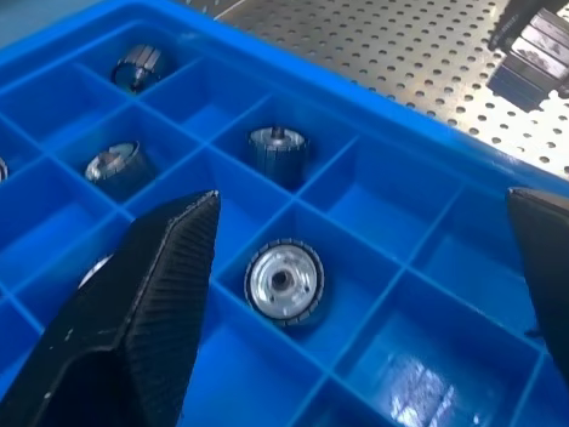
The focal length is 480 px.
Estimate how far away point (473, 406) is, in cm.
17.8
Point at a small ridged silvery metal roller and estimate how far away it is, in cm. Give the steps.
Position in the image: (277, 148)
Opposite edges: (249, 149), (305, 162)
Span in the image = sqrt((305 - 249)^2 + (162 - 149)^2) = 57 px
Real span: about 3.0 cm
Distance = focal length * real span / span in the image = 480 * 3.0 / 57 = 25.3 cm
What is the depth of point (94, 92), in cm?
28.4
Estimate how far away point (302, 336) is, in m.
0.198
